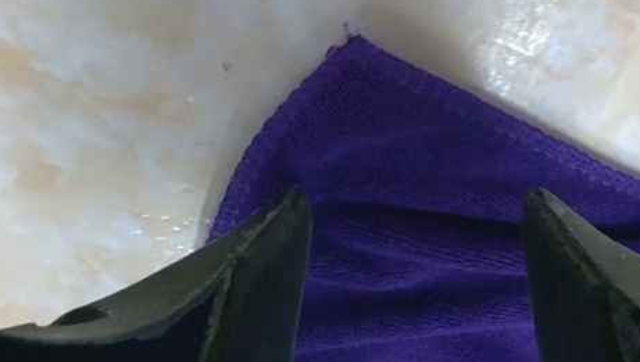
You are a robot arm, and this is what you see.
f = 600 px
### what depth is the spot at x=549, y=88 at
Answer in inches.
6 in

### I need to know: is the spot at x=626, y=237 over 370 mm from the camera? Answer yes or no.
no

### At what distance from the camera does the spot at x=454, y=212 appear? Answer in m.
0.17 m

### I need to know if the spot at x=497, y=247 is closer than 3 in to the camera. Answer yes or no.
no

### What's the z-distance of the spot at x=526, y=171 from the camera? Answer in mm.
159 mm

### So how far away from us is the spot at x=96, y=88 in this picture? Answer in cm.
15 cm

